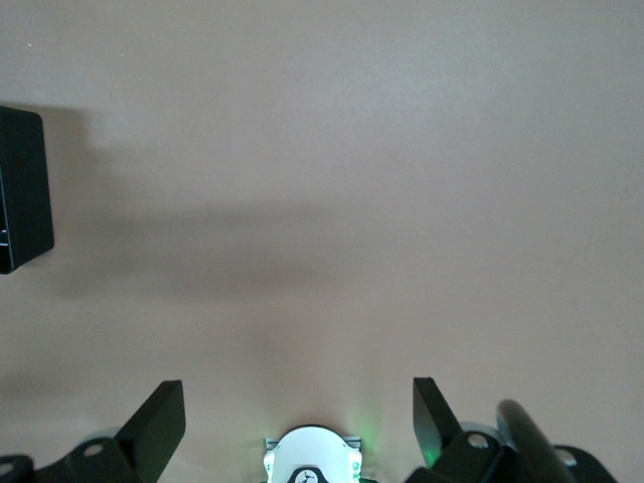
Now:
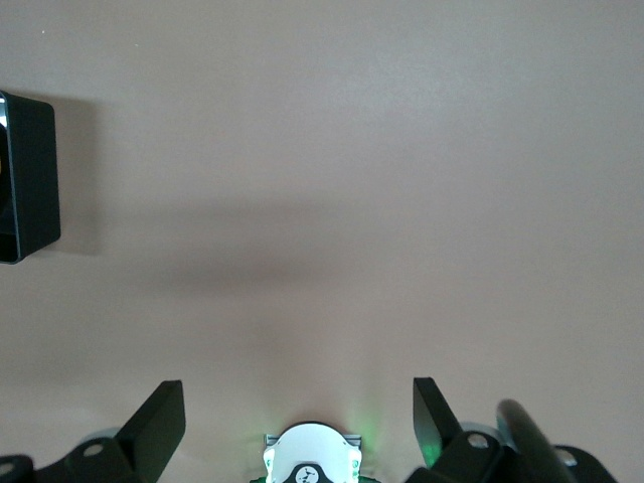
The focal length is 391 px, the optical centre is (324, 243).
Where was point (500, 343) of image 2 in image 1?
[497, 341]
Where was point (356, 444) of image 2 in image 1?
[356, 446]
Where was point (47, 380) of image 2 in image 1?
[46, 390]
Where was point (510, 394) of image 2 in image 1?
[511, 394]
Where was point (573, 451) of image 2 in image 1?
on the gripper
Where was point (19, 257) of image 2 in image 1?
[12, 267]
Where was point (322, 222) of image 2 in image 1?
[313, 225]
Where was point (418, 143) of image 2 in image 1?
[406, 142]
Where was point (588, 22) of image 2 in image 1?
[572, 16]
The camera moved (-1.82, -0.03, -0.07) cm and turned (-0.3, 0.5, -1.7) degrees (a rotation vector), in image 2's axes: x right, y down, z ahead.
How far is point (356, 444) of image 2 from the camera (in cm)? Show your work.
Match in image 1: (356, 446)
Lens distortion: small
With the camera's turn undone = (356, 446) rotated by (0.3, -0.5, 1.7) degrees = (347, 444)
Shift in x = 347 - 356 = -9 px, too small to triangulate
Depth by eye ≈ 75.1 cm
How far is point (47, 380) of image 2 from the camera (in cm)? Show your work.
Match in image 1: (46, 390)
Lens distortion: small
With the camera's turn undone = (46, 390) rotated by (0.3, -0.5, 1.7) degrees = (37, 380)
Shift in x = 37 - 47 = -10 px
Pixels from centre = 37 - 324 = -287 px
Depth = (focal length * move right - pixels from centre * move ahead) / shift = (391 * (-1.82) - (-287) * (-0.07)) / (-10) = (-711.62 - 20.09) / (-10) = -731.71 / (-10) = 73.2 cm
